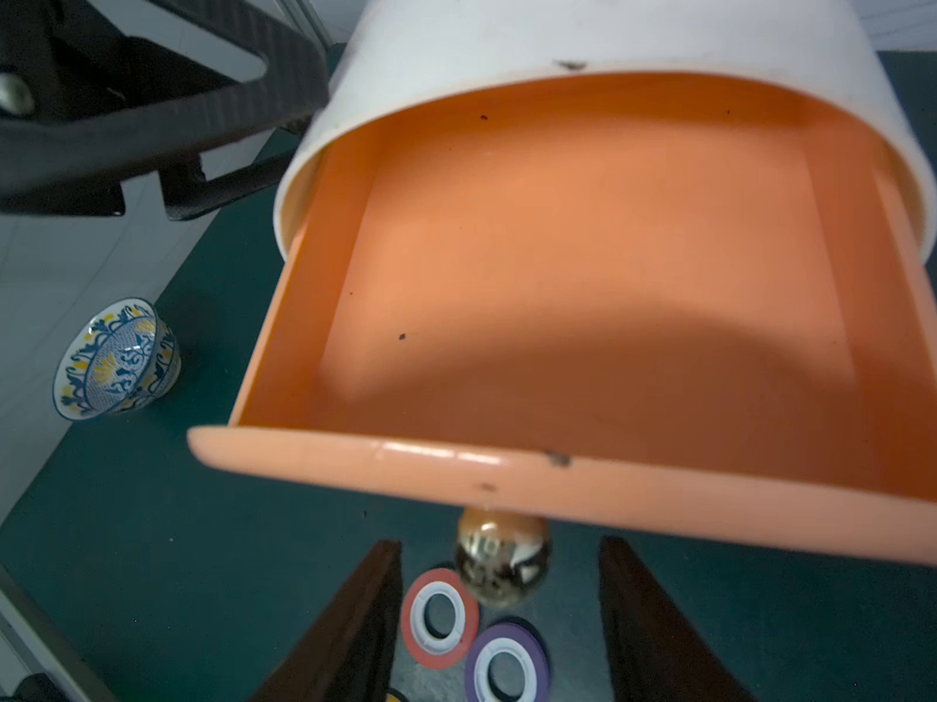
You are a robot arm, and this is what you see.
Lining the jaws up with the purple tape roll requires a translation of 0.010 m right and 0.189 m down.
To be level with the purple tape roll, the gripper must still advance 0.091 m.
